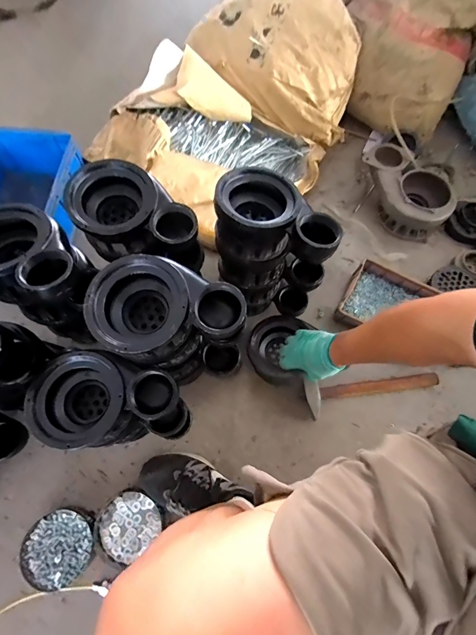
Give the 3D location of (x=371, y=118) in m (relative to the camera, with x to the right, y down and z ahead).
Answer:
(0.424, -0.631, 1.014)

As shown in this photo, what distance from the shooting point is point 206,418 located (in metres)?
0.749

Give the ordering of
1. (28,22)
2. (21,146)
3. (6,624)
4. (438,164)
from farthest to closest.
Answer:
1. (28,22)
2. (438,164)
3. (21,146)
4. (6,624)

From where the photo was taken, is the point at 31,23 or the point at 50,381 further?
the point at 31,23

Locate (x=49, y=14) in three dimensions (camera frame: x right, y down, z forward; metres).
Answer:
(-0.767, -1.235, 1.302)

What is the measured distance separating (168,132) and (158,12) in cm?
94.8

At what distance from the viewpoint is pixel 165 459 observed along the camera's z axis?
0.673 m

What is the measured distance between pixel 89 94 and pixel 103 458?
5.312ft

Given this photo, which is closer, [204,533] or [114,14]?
[204,533]

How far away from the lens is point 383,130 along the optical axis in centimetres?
101.5

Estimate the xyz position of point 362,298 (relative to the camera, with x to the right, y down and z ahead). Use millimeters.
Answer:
(325, -49, 834)

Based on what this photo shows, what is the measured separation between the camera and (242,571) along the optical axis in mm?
241

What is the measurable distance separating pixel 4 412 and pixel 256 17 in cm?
119.4

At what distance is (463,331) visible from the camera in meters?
0.359

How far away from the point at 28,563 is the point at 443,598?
700mm

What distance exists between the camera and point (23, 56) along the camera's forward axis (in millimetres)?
1311

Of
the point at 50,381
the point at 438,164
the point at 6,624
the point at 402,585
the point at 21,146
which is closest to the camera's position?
the point at 402,585

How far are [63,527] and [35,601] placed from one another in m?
0.140

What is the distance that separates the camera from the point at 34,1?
4.131 ft

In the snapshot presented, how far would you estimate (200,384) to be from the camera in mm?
778

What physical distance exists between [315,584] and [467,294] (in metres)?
0.323

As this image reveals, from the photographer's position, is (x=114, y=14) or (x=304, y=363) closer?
(x=304, y=363)

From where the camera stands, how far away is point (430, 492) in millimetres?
291
